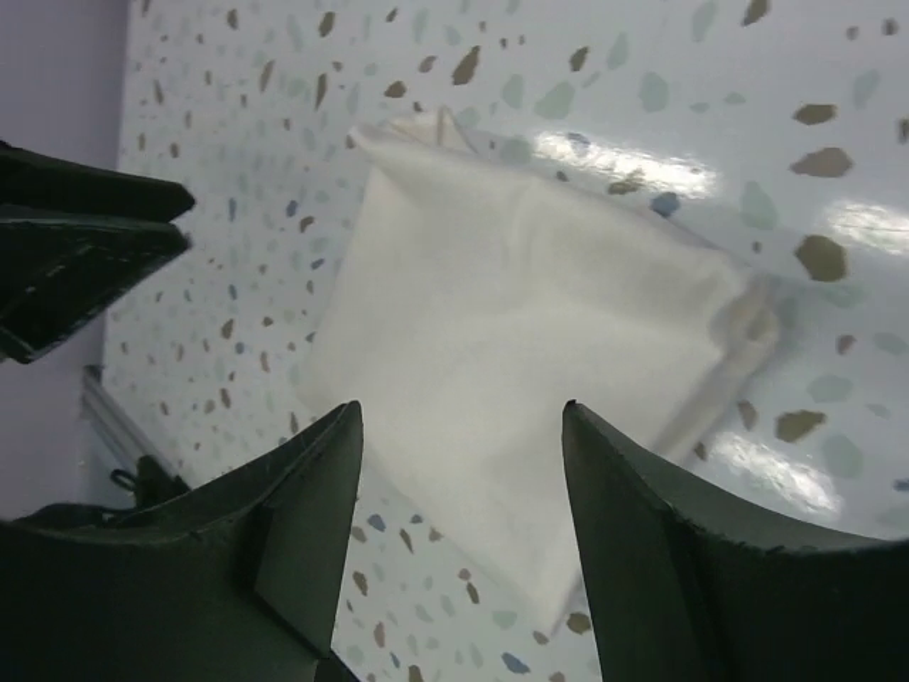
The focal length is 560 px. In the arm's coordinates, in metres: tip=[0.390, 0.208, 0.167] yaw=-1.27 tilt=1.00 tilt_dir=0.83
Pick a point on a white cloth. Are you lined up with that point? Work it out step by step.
White cloth: at (503, 294)
Going straight down, the gripper lands at: (654, 373)
Offset right in the image ≈ -0.079 m
Offset up in the image ≈ 0.038 m
Image right, in the arm's axes = (cos(yaw), sin(yaw)) = (cos(-1.27), sin(-1.27)) = (0.296, -0.955)
Image up, in the arm's axes = (-sin(yaw), cos(yaw)) = (0.955, 0.296)
Move = offset right × image right + offset up × image up = -0.079 × (0.296, -0.955) + 0.038 × (0.955, 0.296) = (0.013, 0.087) m
Goal = tip + move = (0.390, 0.208) + (0.013, 0.087) = (0.403, 0.295) m
Distance to move = √(0.013² + 0.087²) = 0.088 m
Lined up (within 0.02 m)? 0.088 ≥ 0.02, so no
